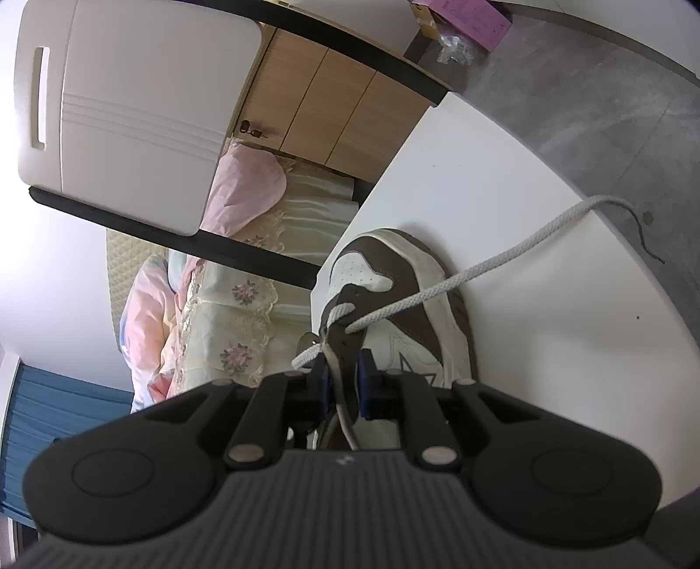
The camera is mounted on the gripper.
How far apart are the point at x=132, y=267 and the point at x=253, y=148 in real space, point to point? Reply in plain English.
From the point at x=132, y=267 to the point at x=253, y=148 it is 92.4 centimetres.

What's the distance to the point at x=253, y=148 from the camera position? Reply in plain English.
The point at x=253, y=148 is at a depth of 106.6 centimetres.

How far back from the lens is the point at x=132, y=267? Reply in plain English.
The point at x=132, y=267 is at a depth of 142.1 centimetres.

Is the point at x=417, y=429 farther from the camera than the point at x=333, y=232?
no

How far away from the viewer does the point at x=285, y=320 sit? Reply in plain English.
The point at x=285, y=320 has a depth from the camera of 63.2 centimetres.

